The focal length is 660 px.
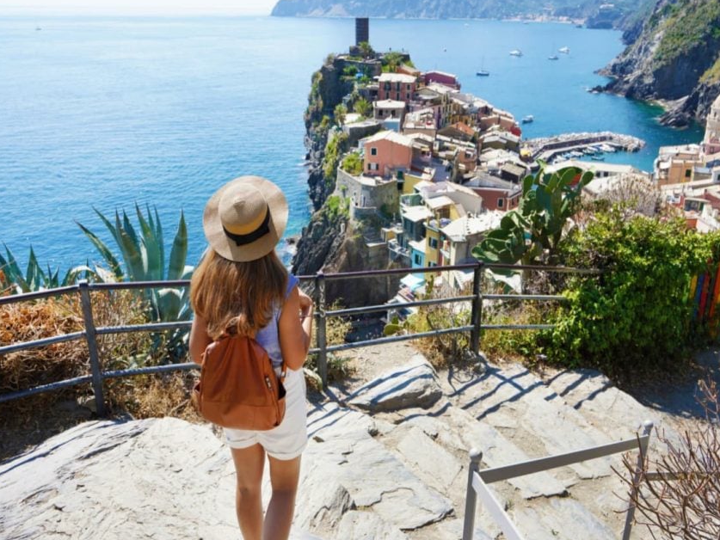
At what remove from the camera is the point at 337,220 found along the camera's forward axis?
148 ft

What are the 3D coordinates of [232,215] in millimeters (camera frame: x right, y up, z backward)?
(-414, 178, -2128)

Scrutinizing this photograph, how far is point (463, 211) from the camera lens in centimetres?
3919

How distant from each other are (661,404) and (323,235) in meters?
40.7

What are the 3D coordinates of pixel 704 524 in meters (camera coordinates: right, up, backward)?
(1.22, -0.91, -2.35)

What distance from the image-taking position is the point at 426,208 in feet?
128

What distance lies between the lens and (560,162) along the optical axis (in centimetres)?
6546

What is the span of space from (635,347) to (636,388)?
0.39 meters

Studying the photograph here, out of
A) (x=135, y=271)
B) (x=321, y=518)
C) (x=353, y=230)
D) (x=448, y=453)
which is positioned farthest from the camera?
(x=353, y=230)

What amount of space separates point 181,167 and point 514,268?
59304mm

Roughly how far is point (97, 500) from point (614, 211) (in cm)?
508

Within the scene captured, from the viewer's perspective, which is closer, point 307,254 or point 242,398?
point 242,398

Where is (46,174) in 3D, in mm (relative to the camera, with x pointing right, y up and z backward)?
(-26241, 7946, -54567)

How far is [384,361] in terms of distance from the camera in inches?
220

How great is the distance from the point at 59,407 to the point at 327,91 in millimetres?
72481

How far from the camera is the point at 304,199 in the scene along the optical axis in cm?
6090

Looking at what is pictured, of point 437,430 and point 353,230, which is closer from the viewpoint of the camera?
point 437,430

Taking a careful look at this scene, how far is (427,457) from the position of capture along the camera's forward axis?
159 inches

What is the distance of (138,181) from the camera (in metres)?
55.6

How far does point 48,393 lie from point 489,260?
4.33 meters

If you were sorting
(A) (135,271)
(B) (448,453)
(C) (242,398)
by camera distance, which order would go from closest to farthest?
1. (C) (242,398)
2. (B) (448,453)
3. (A) (135,271)

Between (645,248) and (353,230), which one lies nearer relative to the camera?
(645,248)

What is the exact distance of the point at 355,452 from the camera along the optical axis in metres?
3.80
